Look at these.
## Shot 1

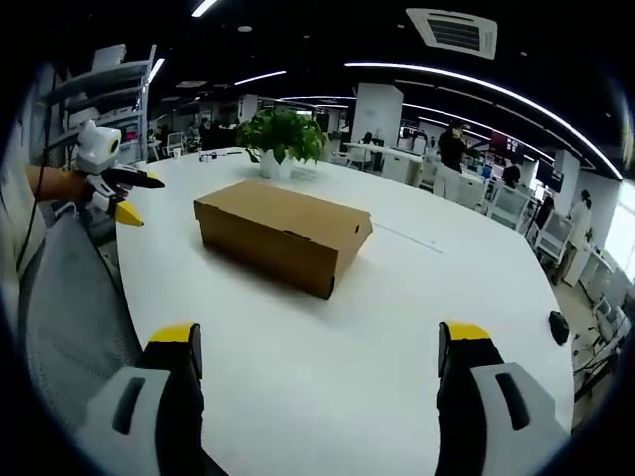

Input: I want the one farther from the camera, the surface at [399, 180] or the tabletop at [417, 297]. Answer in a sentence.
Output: I'd go with the surface at [399, 180].
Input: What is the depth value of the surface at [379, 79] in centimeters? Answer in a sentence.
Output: It's roughly 427.2cm from the lens.
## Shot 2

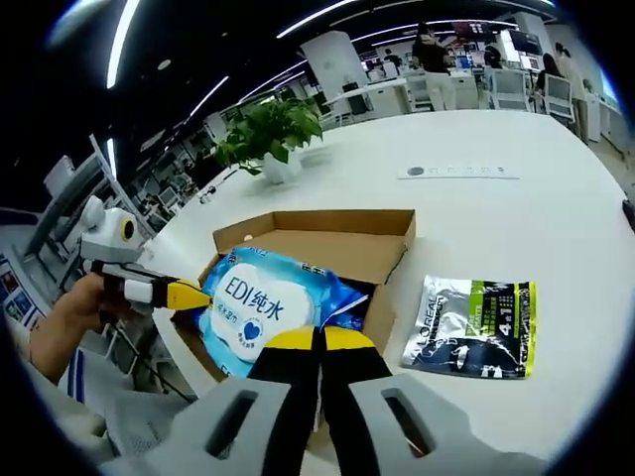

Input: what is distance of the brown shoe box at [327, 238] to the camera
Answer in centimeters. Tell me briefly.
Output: Approximately 33.6cm.
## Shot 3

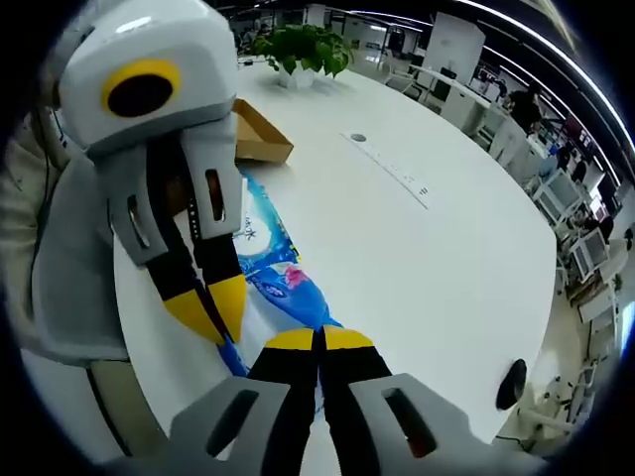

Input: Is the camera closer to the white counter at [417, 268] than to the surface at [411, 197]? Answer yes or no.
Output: Yes.
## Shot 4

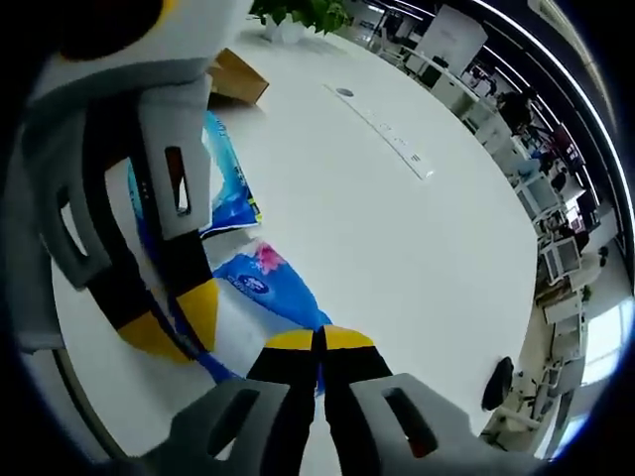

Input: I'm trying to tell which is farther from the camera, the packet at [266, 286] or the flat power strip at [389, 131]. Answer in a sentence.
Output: The flat power strip is further away.
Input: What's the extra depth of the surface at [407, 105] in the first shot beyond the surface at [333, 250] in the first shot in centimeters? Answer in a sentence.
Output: Depth difference is 468.0cm.
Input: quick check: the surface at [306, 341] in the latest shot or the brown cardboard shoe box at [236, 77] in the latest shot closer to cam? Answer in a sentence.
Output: The surface at [306, 341] in the latest shot is closer to the camera.
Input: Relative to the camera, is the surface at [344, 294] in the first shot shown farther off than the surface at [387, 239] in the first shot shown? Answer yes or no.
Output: No.
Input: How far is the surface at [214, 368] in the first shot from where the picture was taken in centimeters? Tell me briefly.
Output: 18.1cm from the camera.
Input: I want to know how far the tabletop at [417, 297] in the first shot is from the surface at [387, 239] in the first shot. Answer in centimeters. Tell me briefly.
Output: Around 19.4cm.
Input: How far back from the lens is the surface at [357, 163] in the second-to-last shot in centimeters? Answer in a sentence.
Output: It's 41.8cm away.
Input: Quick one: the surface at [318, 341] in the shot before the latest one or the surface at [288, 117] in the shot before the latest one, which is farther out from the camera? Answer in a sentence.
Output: I'd go with the surface at [288, 117] in the shot before the latest one.
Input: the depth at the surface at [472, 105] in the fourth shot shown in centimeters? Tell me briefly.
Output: Around 188.3cm.
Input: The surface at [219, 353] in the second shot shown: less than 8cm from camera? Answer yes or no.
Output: No.
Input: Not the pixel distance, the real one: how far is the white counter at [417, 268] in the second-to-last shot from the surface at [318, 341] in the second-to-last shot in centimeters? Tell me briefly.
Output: 24.6cm
